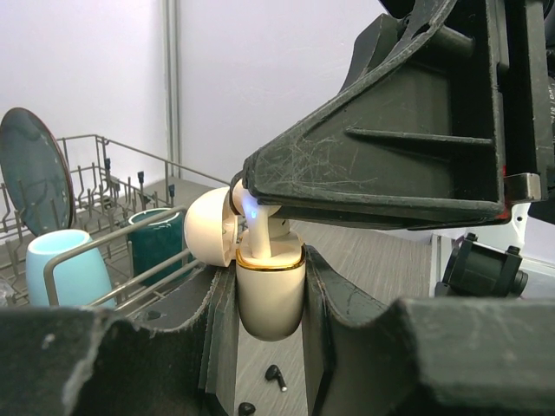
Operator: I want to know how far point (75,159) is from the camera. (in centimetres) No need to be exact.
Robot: 71 cm
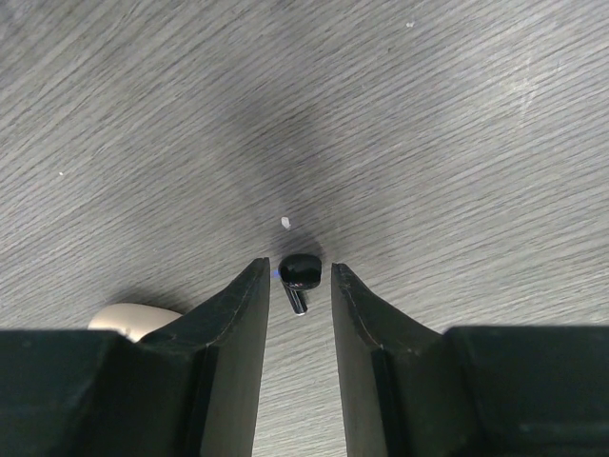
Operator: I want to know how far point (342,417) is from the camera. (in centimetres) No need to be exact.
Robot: 20 cm
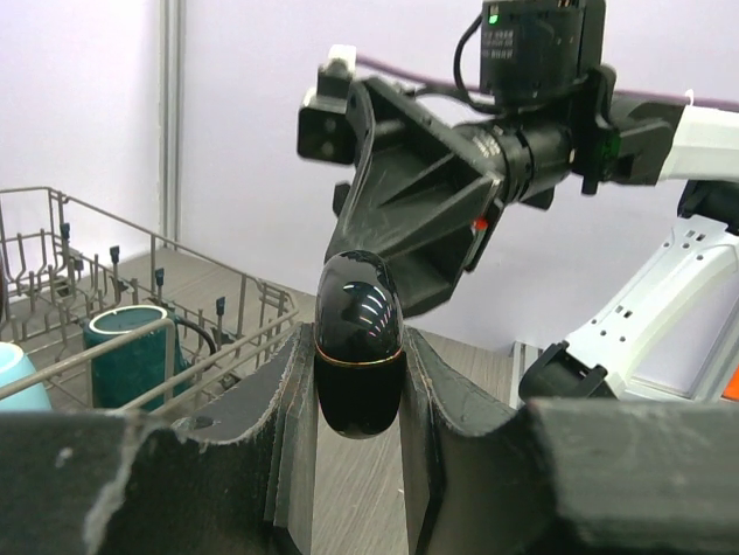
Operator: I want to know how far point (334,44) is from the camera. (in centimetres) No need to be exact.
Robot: 75 cm
